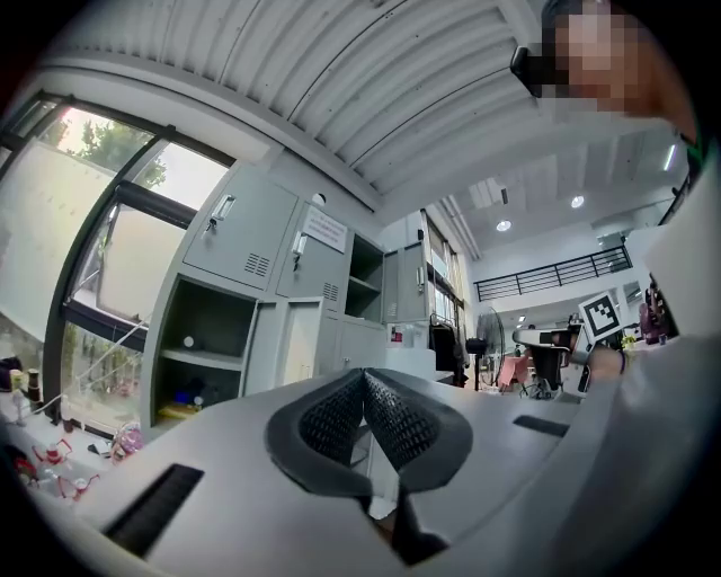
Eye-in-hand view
Compute the depth of the surface at (x=460, y=360) in camera coordinates. Use a full sentence.
=> Measured from the camera, the surface at (x=460, y=360) is 1936 millimetres away.
The surface at (x=329, y=369) is how far from the camera? Use a full sentence.
=> Seen from the camera, the surface at (x=329, y=369) lies at a depth of 597 millimetres.
What's the straight distance from the surface at (x=356, y=379) over to the surface at (x=330, y=363)? Use a full sentence.
=> The direct distance between the surface at (x=356, y=379) and the surface at (x=330, y=363) works out to 568 millimetres.
How far does the camera sit from the surface at (x=444, y=183)? Use a full sentence.
=> The surface at (x=444, y=183) has a depth from the camera of 1312 millimetres.
Is the surface at (x=356, y=379) more than 230 millimetres from where the picture was taken? Write 1 for yes and 0 for no.
=> 0
Please report the distance between the lens and the surface at (x=330, y=363). Use a full sentence.
=> The distance between the lens and the surface at (x=330, y=363) is 606 millimetres.
Find the depth of the surface at (x=310, y=316). Use a full sentence.
=> The distance between the lens and the surface at (x=310, y=316) is 382 millimetres.
Can you estimate how far the surface at (x=310, y=316) is from the surface at (x=409, y=364)? Use a full sentence.
=> The distance of the surface at (x=409, y=364) from the surface at (x=310, y=316) is about 714 millimetres.
